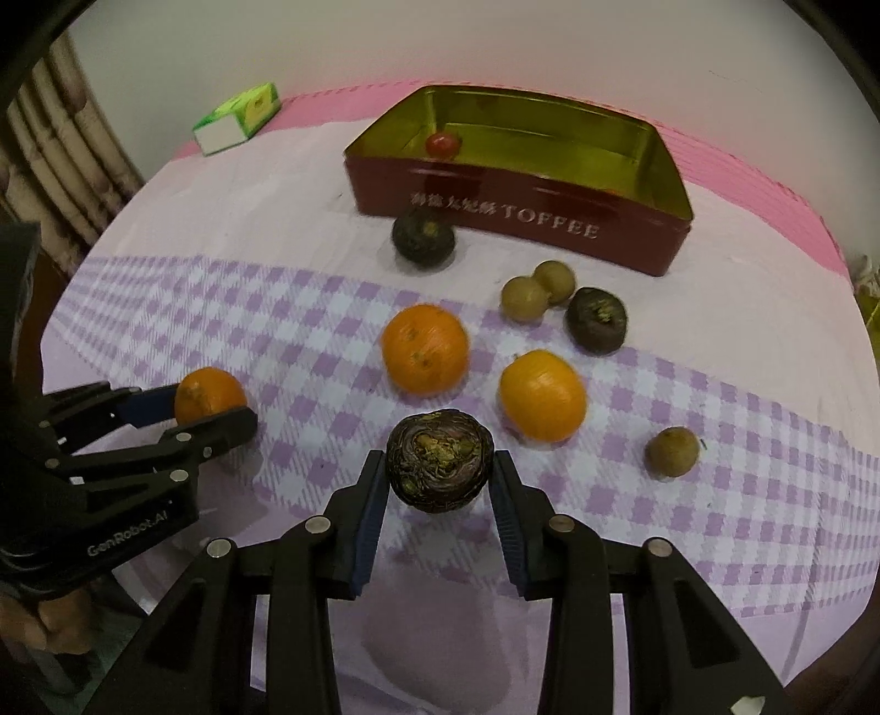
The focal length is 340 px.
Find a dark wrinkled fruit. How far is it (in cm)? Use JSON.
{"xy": [438, 455], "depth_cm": 10.7}
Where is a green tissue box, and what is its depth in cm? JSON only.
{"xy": [240, 117], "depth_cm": 32.2}
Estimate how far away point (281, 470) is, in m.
0.155
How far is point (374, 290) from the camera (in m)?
0.197
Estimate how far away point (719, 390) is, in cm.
15.0
